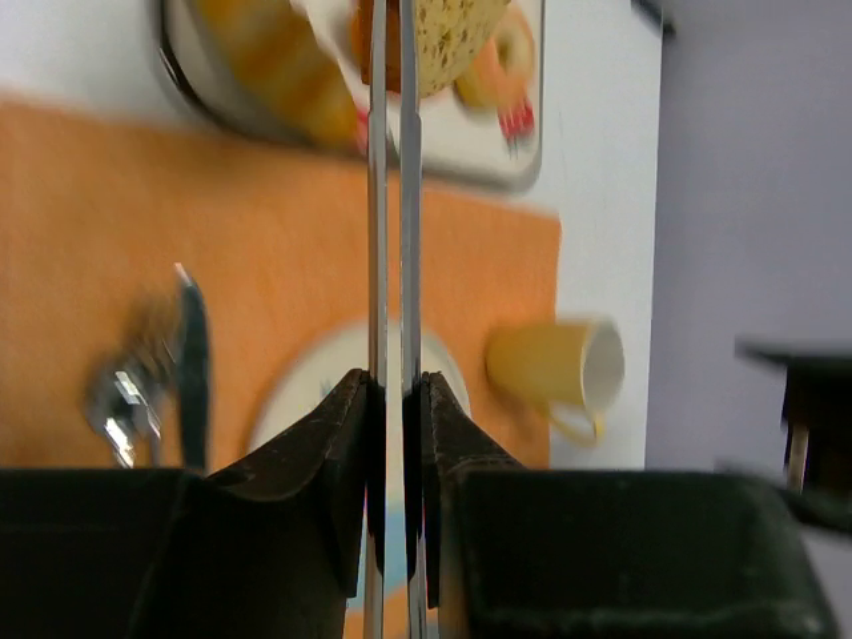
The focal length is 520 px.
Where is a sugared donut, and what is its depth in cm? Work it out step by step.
Pixel: (495, 83)
Opposite edges: (476, 108), (531, 32)
Span in the image = sqrt((531 - 476)^2 + (108 - 32)^2) = 94 px
Real span ≈ 8.3 cm
Distance = focal length * real span / span in the image = 520 * 8.3 / 94 = 45.9 cm
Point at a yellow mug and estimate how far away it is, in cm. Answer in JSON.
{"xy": [566, 362], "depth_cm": 41.7}
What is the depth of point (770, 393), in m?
0.728
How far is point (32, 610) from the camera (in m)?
0.029
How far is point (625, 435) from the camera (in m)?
0.736
